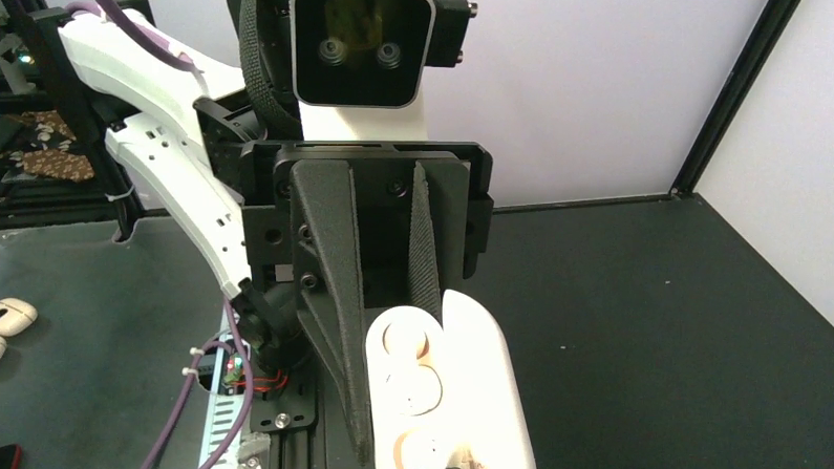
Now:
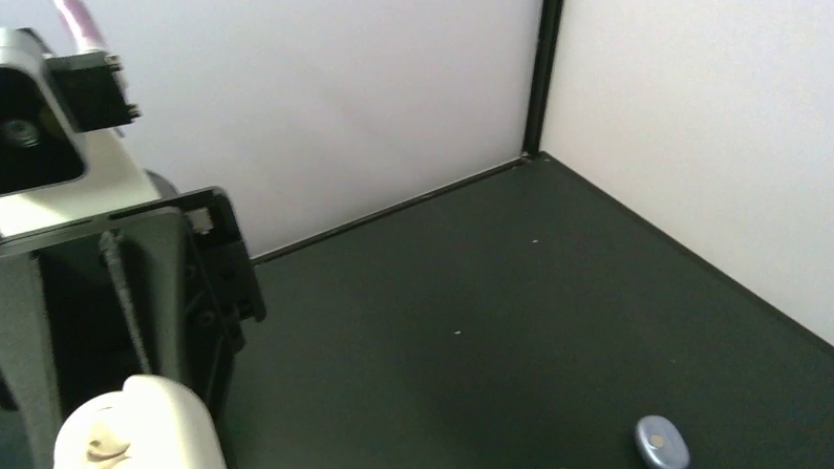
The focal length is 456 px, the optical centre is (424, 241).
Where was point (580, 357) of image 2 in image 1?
[693, 416]
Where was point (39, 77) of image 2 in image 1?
moved
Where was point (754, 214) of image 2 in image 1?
out of view
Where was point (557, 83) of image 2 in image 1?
[739, 123]
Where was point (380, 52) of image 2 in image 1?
[562, 49]
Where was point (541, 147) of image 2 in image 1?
[695, 189]
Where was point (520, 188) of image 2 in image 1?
[664, 223]
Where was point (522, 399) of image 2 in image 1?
[618, 436]
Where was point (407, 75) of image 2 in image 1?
[581, 78]
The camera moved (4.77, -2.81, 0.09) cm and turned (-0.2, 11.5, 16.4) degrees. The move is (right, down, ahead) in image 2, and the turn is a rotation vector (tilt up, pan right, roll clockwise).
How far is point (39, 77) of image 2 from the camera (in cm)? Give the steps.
Match in image 1: it moved, so can't triangulate
Estimated depth ~ 11.8 cm
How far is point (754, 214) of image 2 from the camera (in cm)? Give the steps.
Match in image 1: out of view, so can't triangulate
Estimated depth ~ 63.7 cm
